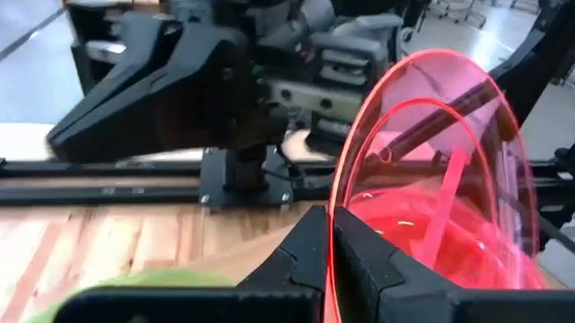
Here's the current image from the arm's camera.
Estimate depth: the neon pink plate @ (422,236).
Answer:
It's about 14.4 centimetres away.
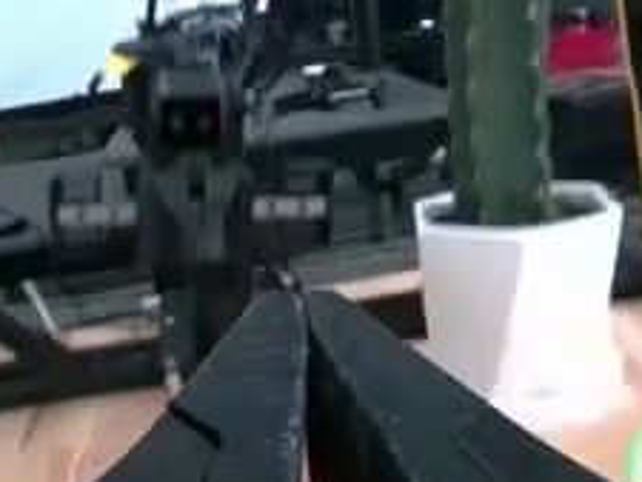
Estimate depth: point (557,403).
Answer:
It's about 64.5 centimetres away.
